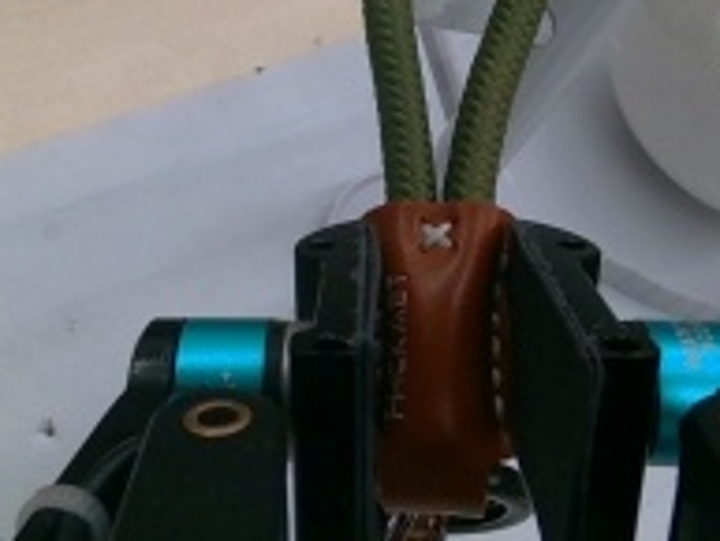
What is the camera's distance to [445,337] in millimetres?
94

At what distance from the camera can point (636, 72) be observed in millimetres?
276

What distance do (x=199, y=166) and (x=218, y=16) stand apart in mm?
84

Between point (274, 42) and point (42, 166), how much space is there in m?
0.113

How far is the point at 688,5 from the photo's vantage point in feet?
0.809

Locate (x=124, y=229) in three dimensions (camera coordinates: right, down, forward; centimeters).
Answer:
(-7.8, -1.4, 27.0)

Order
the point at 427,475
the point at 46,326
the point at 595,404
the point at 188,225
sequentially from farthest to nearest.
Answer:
the point at 188,225, the point at 46,326, the point at 427,475, the point at 595,404

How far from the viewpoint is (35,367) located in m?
0.246

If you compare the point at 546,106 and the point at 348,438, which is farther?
the point at 546,106

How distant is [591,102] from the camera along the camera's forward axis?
0.320 metres

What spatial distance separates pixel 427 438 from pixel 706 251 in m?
0.247

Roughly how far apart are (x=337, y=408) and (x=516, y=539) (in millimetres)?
206

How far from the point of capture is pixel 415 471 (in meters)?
0.096

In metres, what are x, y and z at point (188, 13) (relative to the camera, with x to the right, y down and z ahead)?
(-0.071, -0.106, 0.331)

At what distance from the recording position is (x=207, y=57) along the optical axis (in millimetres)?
324

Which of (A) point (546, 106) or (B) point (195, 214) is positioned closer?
(A) point (546, 106)

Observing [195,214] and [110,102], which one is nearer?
[195,214]

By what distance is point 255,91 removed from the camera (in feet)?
0.992

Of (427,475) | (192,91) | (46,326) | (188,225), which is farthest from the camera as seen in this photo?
(192,91)

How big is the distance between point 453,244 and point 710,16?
0.613 feet

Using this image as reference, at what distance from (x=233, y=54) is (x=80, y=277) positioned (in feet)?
0.394

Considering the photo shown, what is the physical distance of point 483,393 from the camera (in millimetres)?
96

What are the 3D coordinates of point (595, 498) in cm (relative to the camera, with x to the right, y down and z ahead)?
(2.2, 2.1, 7.6)
